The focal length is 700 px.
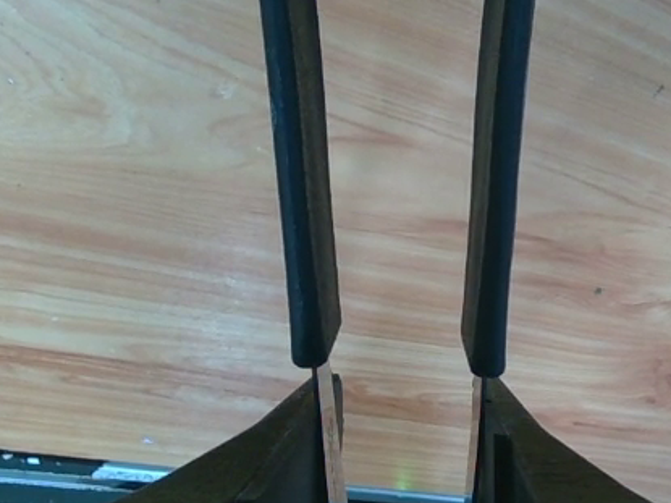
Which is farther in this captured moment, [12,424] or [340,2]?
[12,424]

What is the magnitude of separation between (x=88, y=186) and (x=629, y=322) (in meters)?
0.196

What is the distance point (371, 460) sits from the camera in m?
0.318

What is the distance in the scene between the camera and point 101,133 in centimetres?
19.9

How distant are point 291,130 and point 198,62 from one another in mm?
94

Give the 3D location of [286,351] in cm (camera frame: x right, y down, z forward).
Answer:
(-1.7, 3.8, 26.3)

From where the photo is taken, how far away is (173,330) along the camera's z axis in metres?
0.253

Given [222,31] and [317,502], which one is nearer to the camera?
[317,502]

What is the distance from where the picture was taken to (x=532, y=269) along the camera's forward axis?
238 millimetres

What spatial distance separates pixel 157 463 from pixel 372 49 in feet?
0.689

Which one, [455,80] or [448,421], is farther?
[448,421]

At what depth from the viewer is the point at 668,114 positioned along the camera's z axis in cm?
19.7

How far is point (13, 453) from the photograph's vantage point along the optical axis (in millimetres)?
303

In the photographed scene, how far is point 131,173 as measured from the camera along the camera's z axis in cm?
20.9

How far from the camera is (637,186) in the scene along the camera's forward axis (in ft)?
0.704

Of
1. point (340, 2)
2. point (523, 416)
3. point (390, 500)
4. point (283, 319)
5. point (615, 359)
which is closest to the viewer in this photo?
point (523, 416)

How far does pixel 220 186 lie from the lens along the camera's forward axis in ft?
0.696

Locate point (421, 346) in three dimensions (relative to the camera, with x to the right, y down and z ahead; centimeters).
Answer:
(3.3, 3.7, 26.4)

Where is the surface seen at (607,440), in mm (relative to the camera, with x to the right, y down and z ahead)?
(131, 91, 316)

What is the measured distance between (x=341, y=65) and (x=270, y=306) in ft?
0.307

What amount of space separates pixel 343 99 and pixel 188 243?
70mm

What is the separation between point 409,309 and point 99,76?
124 millimetres

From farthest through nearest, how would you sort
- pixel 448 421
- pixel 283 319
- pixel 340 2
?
1. pixel 448 421
2. pixel 283 319
3. pixel 340 2
